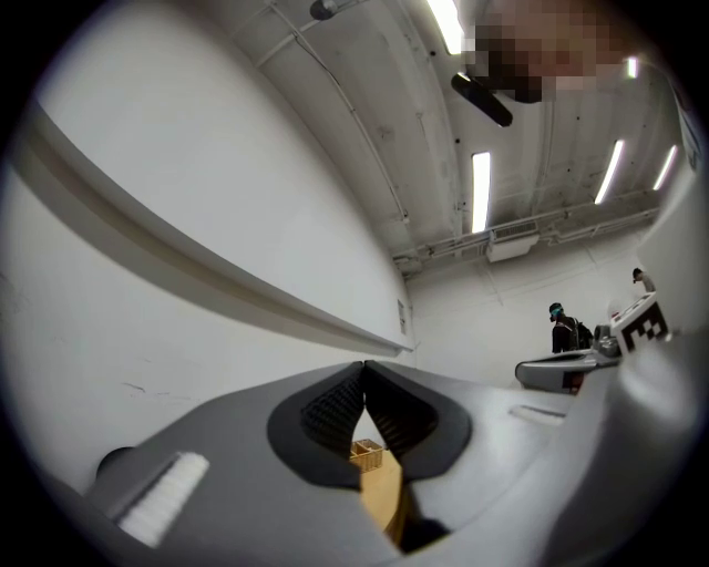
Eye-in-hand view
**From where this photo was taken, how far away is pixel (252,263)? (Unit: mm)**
around 595 mm

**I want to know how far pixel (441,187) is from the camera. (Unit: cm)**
around 202.2 cm

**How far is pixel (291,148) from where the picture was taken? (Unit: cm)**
around 98.4 cm

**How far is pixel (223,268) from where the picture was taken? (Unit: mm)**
around 554 mm

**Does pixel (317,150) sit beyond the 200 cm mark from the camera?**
no

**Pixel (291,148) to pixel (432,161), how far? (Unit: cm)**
around 168.1 cm

